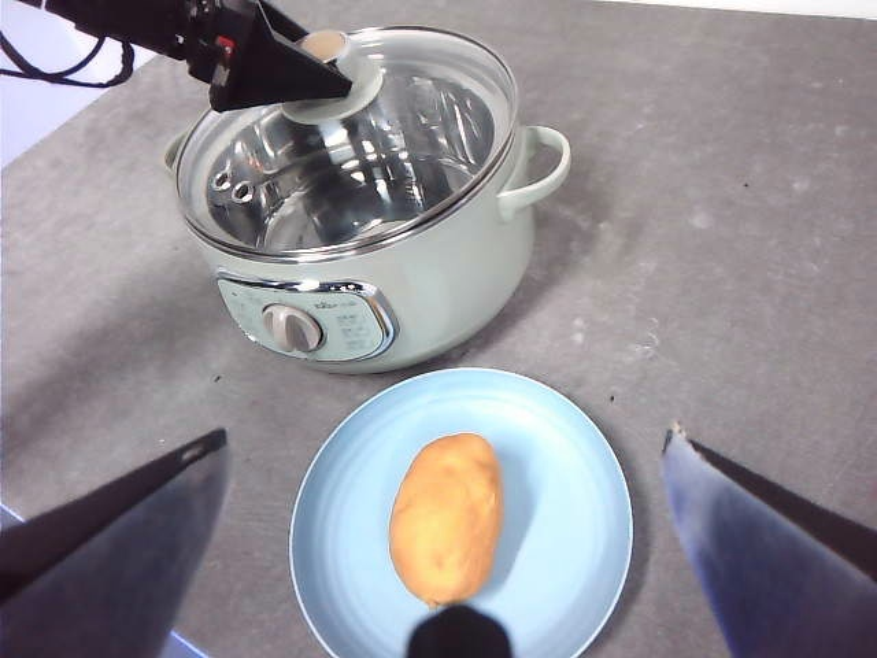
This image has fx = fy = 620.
how far to the plate at (555, 583) from gripper tips in each direction
Tell me briefly. 6.0 cm right, 18.9 cm down and 15.8 cm forward, gripper frame.
What move in the plane perpendicular to the gripper's axis makes the tool tip face the potato at (446, 521) head-on? Answer in a sentence. Shift it 0.1 cm left and 14.1 cm down.
Relative to my gripper, is the knob at (293, 329) on the left or the right? Tell me briefly. Left, judging by the image.
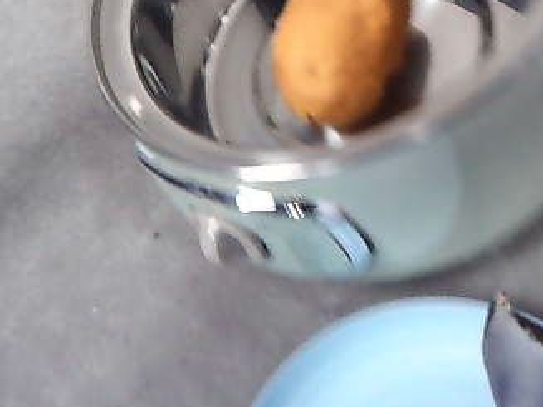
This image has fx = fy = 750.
how far to the orange-brown potato at (339, 39) from gripper tips in each direction
Tell me briefly. 5.4 cm right, 0.5 cm up and 23.8 cm forward, gripper frame.
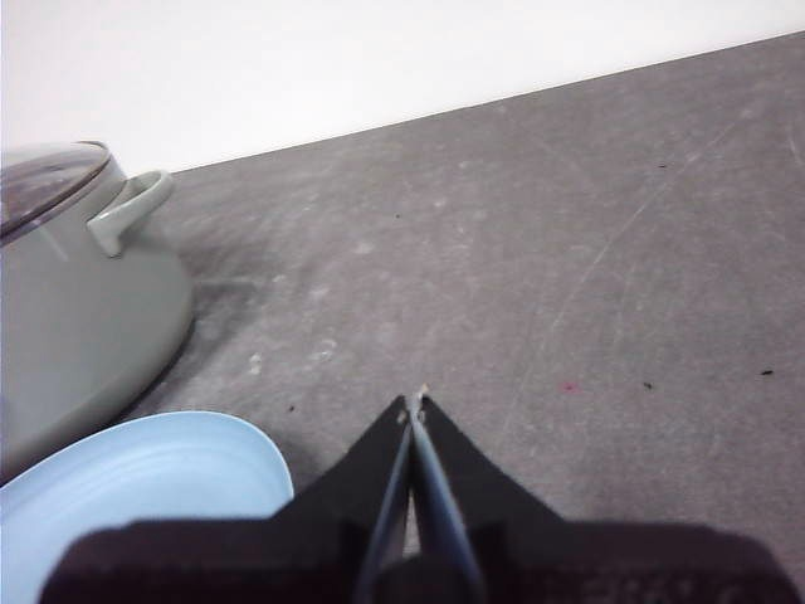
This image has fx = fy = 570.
how far to the plate at (183, 464) from gripper tips in each direction
Tell me briefly. 12.3 cm left, 12.2 cm down and 13.9 cm forward, gripper frame.
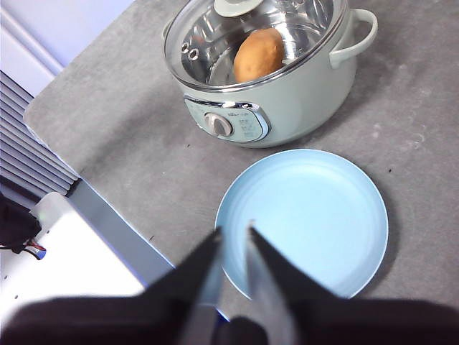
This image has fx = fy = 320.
how far to the orange-brown potato at (259, 57) from gripper tips in each direction
Tell me briefly. 3.3 cm right, 5.7 cm up and 33.8 cm forward, gripper frame.
